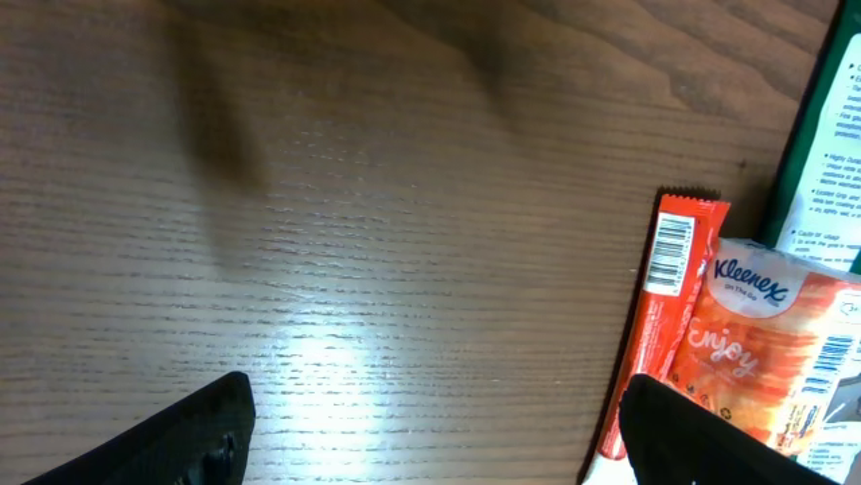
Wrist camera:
Is the strip of image to the left of the barcode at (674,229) wider than the strip to its right?
yes
Pushing the barcode rightward: does that bring it nearer the image centre?
no
Were the orange Kleenex packet at (770,342) moved across to the gripper's other side, would it appear right of the gripper in the image?
no
